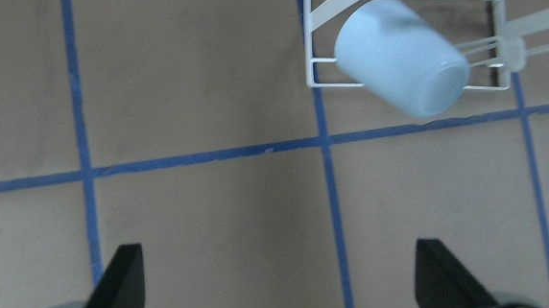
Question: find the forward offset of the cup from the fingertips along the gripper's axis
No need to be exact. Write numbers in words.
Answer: Nineteen centimetres.

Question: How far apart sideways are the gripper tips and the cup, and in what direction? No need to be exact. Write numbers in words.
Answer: Right: ten centimetres.

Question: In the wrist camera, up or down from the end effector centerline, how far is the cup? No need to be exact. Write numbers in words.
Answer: Up: seven centimetres.

